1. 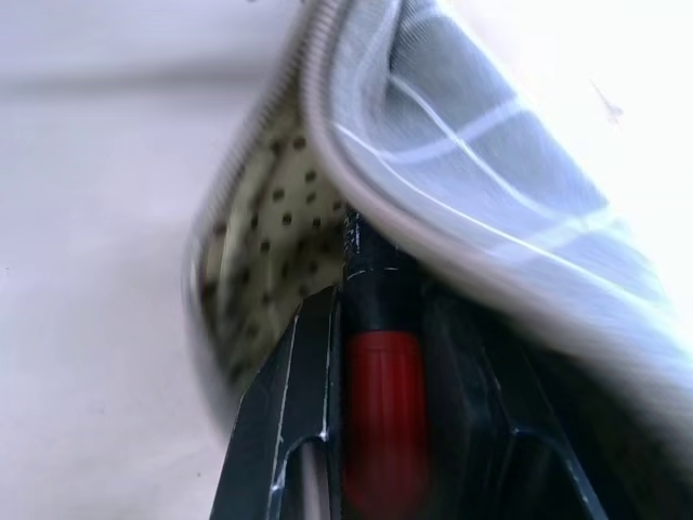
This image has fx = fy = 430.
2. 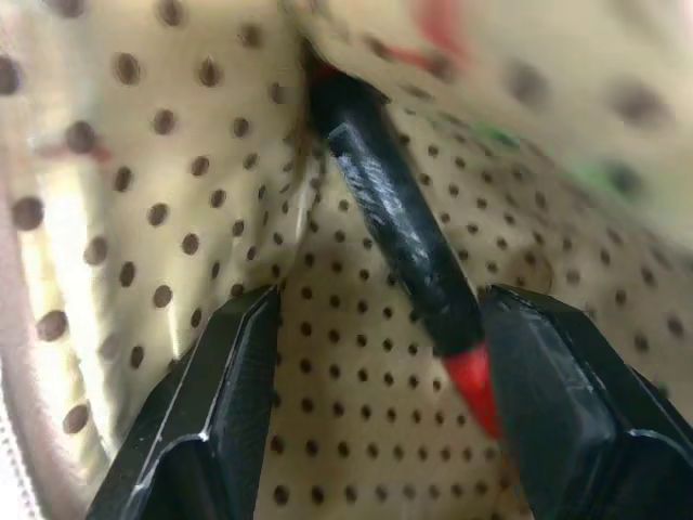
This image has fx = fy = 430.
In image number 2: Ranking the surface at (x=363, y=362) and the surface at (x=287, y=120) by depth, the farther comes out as the surface at (x=363, y=362).
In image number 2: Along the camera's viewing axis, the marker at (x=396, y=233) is 0.115 metres out.
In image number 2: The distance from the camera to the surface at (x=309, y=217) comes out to 0.119 metres.
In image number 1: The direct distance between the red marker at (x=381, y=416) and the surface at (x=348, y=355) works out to 0.012 metres.
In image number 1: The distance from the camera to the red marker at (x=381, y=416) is 0.071 metres.
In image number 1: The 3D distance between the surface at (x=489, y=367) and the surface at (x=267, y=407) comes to 0.033 metres.
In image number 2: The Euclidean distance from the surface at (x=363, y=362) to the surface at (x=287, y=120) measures 0.068 metres.
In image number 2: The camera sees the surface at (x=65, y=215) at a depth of 0.060 metres.
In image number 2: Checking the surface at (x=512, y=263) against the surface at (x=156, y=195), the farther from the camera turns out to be the surface at (x=512, y=263).
